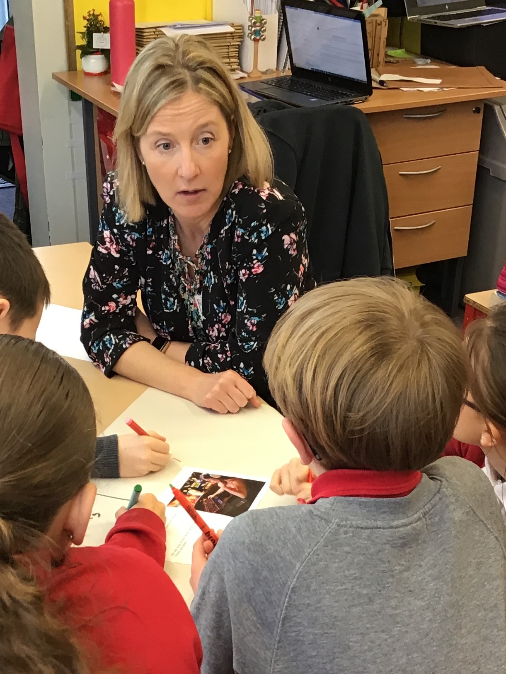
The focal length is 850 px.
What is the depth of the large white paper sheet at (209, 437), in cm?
142.8
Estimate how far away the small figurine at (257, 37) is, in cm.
310.9
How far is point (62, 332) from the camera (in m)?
1.80
